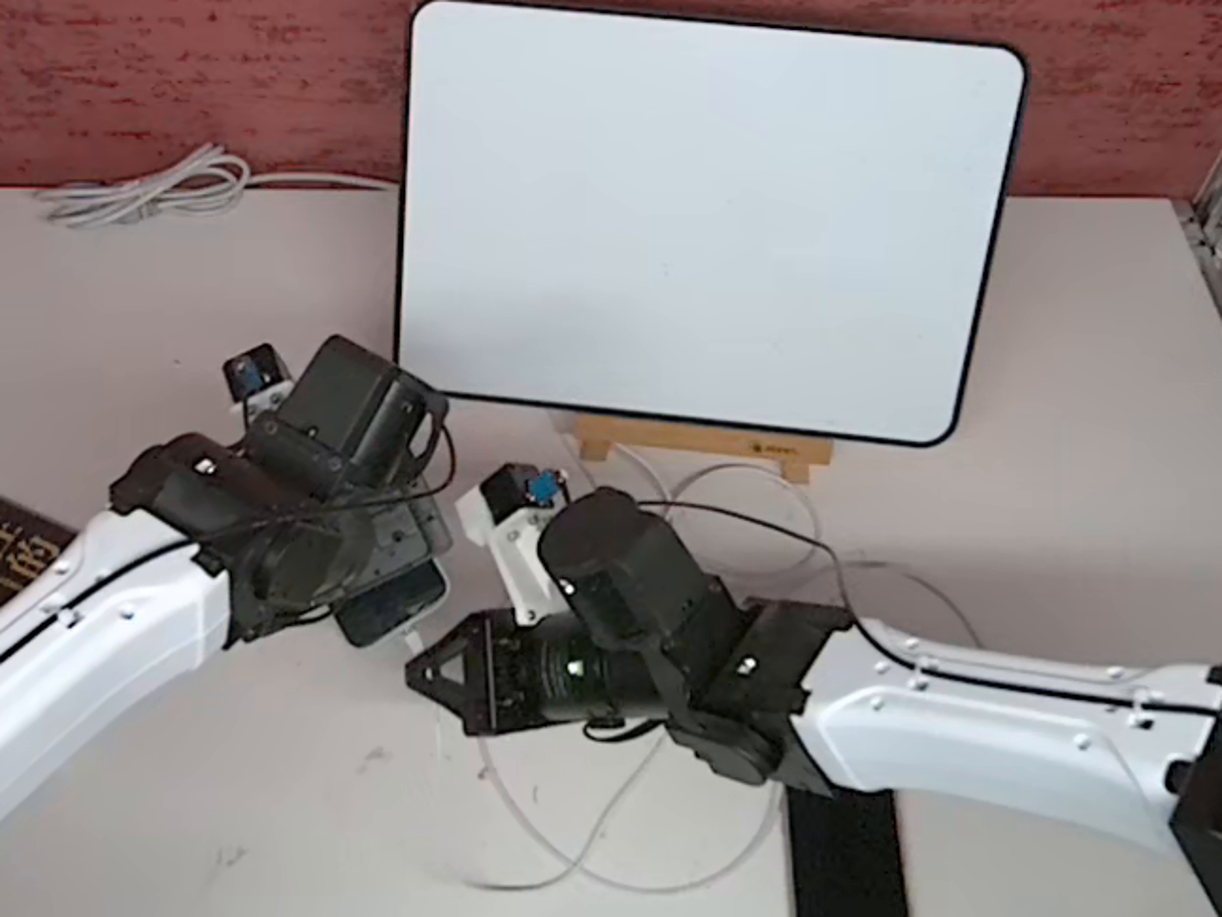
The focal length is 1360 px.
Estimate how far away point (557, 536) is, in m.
0.687
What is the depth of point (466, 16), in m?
0.934
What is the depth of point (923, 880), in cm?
86.2
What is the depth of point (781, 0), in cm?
109.9
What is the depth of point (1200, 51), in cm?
114.6
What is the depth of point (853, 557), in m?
1.008
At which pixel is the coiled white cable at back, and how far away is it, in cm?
(78, 204), 119.3 cm
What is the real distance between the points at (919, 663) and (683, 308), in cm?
41.7
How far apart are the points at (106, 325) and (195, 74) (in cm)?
22.6
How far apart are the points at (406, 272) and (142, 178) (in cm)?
34.3
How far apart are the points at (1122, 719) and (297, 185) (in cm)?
89.8
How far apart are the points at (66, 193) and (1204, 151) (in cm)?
101.7
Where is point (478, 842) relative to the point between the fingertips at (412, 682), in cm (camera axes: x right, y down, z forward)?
3.8, 11.6, 5.3
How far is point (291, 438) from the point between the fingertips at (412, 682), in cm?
25.0
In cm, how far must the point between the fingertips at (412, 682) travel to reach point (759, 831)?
25.2
